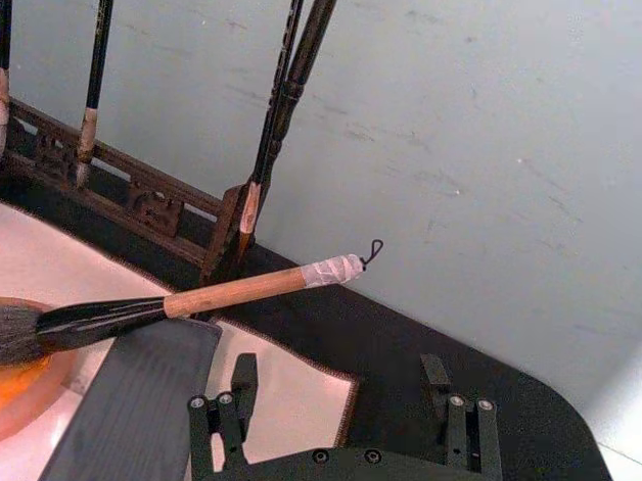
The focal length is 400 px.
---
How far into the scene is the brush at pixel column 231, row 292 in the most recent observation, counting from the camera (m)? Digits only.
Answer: 0.231
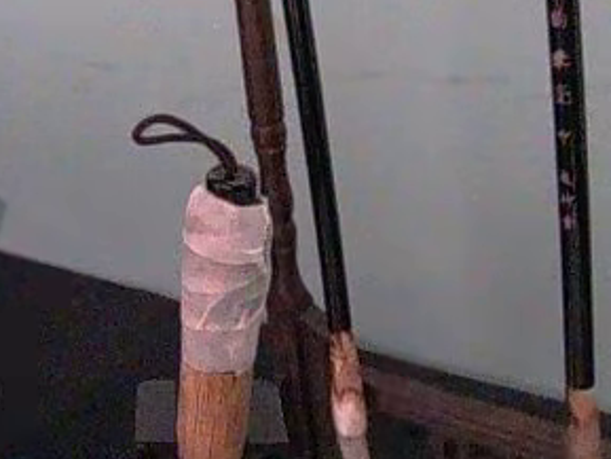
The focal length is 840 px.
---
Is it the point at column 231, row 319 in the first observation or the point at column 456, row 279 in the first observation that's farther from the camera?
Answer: point at column 456, row 279 in the first observation
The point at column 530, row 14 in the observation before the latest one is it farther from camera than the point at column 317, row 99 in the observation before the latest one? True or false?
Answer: false
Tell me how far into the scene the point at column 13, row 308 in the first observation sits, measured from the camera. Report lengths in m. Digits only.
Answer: 0.238
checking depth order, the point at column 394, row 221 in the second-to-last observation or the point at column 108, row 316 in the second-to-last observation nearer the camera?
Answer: point at column 108, row 316 in the second-to-last observation
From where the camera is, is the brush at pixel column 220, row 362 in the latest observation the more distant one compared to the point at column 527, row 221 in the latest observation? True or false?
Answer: false
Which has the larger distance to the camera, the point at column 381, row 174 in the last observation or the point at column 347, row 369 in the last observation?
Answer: point at column 381, row 174 in the last observation
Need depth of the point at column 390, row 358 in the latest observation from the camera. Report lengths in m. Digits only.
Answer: 0.540
